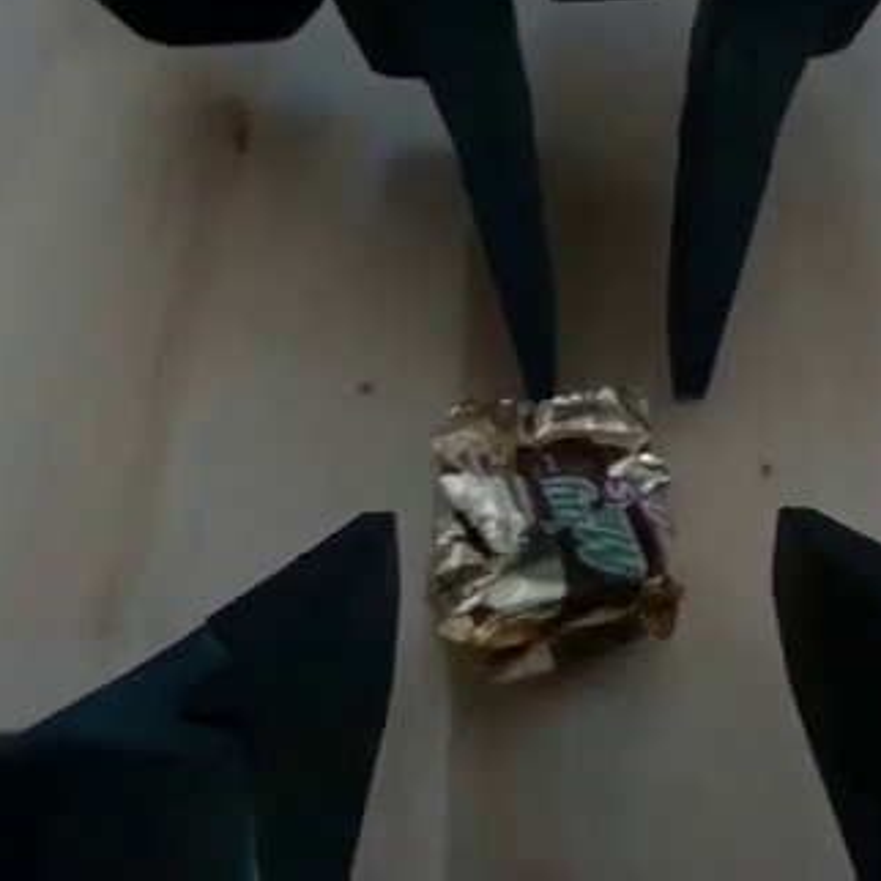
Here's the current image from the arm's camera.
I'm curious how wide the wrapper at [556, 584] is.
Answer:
3.0 cm
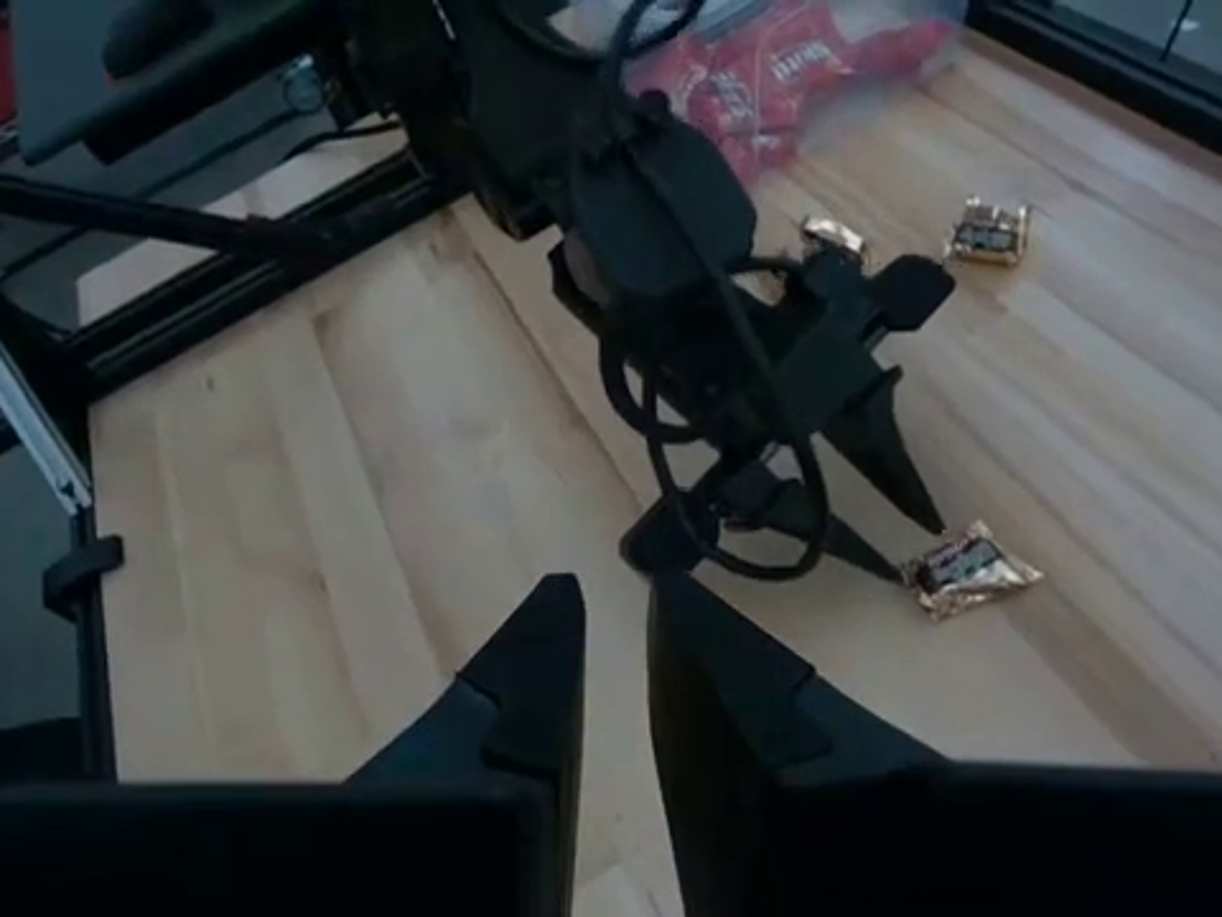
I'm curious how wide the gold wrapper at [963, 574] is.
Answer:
3.0 cm
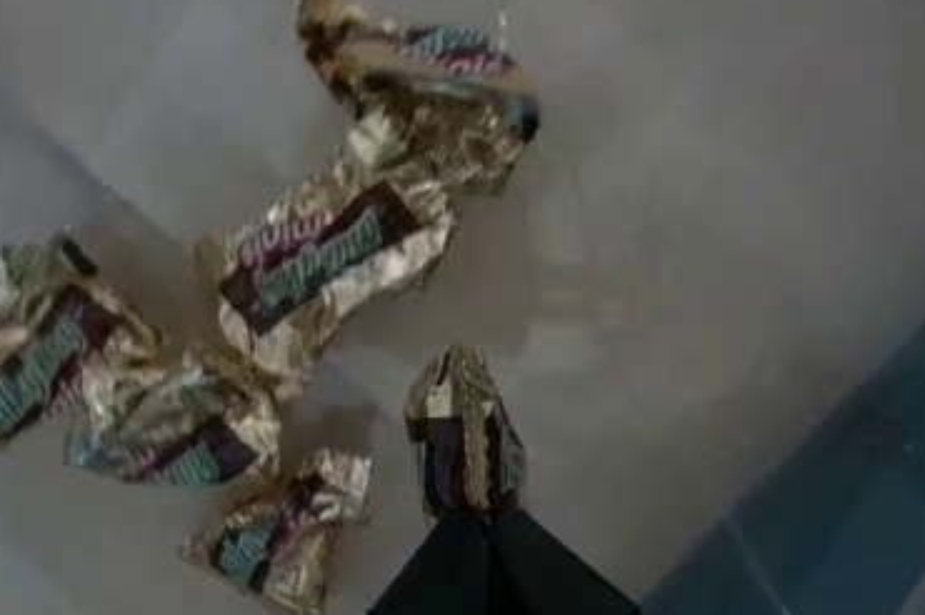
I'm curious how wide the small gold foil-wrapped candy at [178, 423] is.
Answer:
2.6 cm
